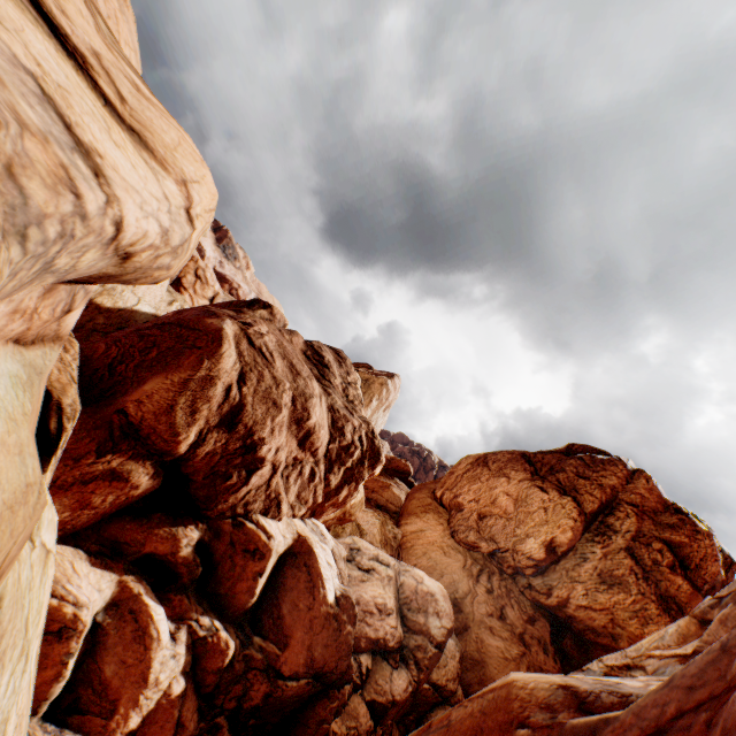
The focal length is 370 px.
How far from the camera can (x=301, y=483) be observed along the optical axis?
62.1 feet

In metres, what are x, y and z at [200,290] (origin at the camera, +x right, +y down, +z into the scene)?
(-24.20, -11.23, 53.22)

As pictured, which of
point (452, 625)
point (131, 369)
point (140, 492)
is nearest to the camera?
point (140, 492)

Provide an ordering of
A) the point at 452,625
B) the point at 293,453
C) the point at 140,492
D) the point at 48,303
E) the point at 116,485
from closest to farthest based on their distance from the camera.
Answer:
the point at 48,303
the point at 116,485
the point at 140,492
the point at 293,453
the point at 452,625

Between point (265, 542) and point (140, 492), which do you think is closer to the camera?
point (140, 492)

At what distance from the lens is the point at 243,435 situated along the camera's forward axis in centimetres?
1507

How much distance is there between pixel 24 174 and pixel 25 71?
1112 millimetres

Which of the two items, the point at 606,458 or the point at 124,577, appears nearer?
the point at 124,577

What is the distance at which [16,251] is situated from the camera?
2.17 m

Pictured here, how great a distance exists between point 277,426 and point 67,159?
48.3 ft

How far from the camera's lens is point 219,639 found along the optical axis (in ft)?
41.9

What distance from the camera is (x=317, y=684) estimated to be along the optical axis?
1463 centimetres

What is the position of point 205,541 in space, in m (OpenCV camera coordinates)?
(-6.35, 6.75, 14.36)

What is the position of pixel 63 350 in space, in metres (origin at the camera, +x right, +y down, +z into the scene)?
(-8.90, -0.52, 10.77)

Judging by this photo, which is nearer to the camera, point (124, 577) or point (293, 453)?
point (124, 577)

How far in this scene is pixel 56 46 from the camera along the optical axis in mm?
3455

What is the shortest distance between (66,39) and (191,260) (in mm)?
54076

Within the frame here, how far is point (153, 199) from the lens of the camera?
3.91 m

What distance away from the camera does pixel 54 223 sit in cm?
248

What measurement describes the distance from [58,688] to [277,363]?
1288 cm

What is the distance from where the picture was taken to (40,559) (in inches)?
216

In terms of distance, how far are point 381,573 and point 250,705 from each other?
14770 mm

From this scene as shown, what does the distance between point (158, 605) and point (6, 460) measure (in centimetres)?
1185
